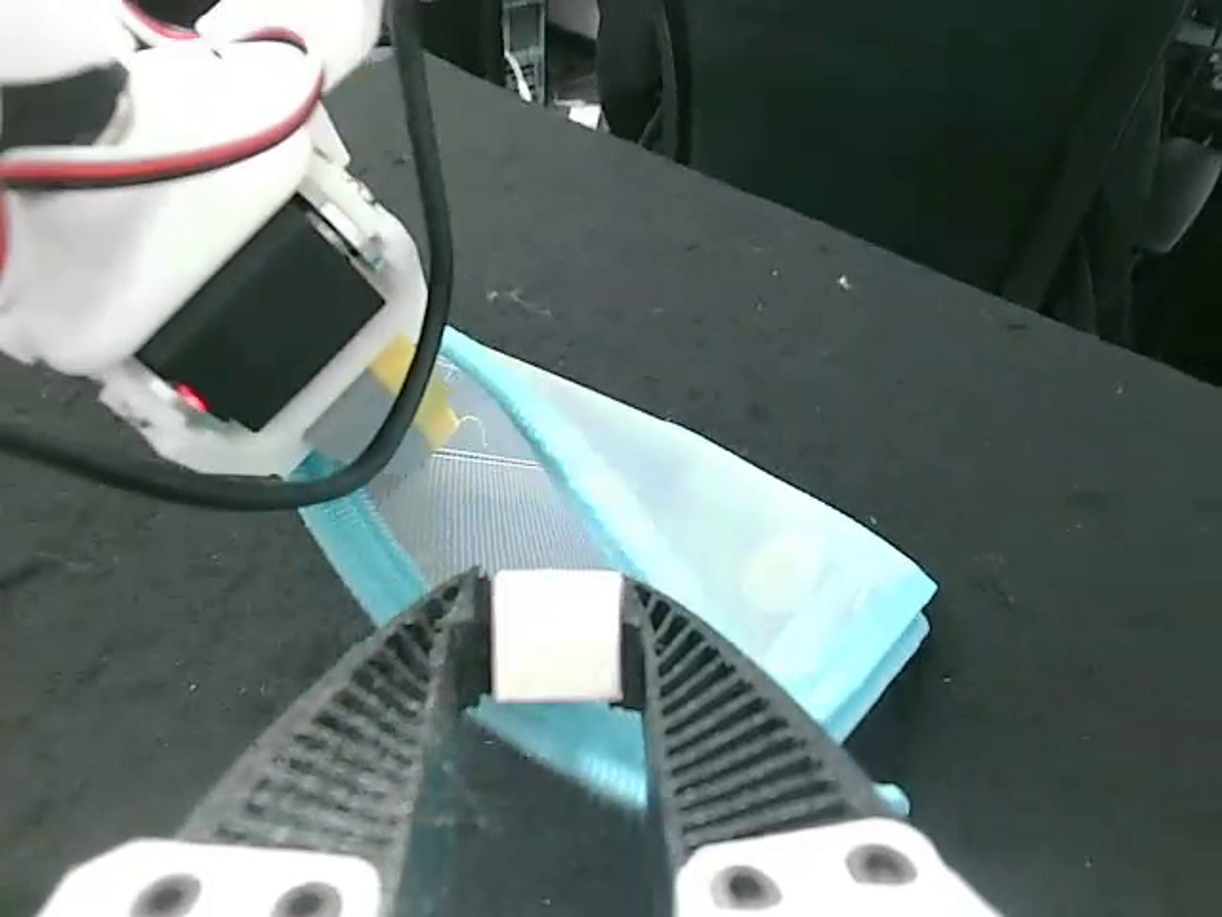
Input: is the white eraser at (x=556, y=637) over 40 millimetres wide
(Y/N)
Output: N
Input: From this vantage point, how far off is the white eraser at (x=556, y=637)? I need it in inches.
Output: 4.9 inches, roughly.
